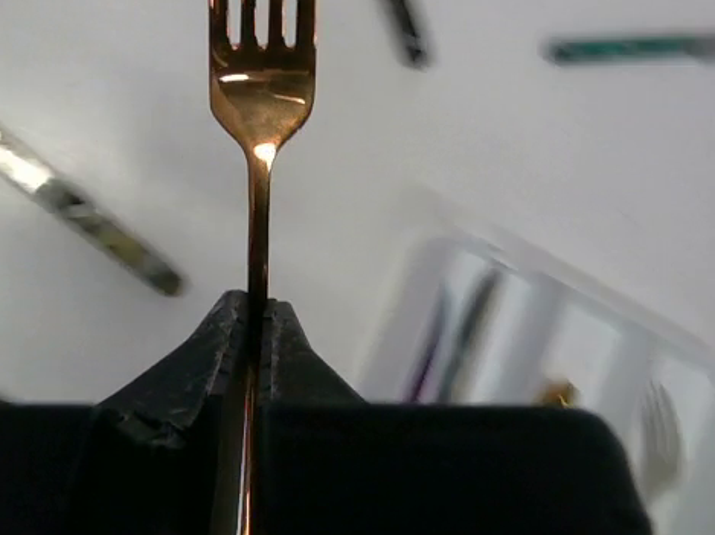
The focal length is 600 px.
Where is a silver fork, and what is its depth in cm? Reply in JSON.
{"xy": [662, 462], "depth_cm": 38.6}
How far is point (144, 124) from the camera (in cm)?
26.8
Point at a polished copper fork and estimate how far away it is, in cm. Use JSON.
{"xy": [261, 81], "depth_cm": 12.9}
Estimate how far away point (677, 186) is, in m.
0.383
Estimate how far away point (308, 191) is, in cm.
29.7
